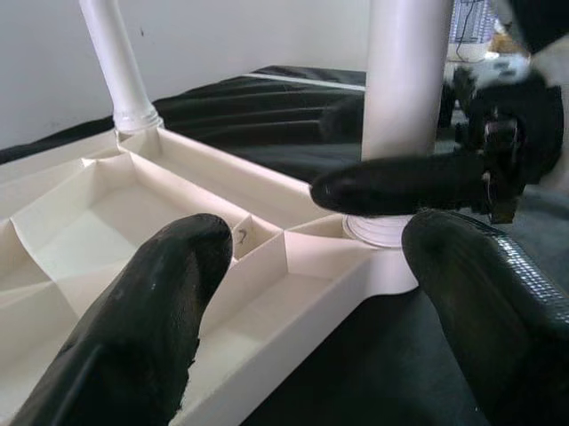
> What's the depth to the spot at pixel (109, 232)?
About 29.1 centimeters
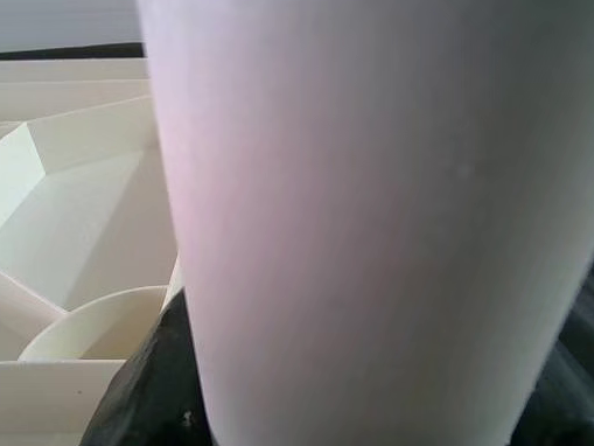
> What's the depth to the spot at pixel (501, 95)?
About 4.3 centimeters
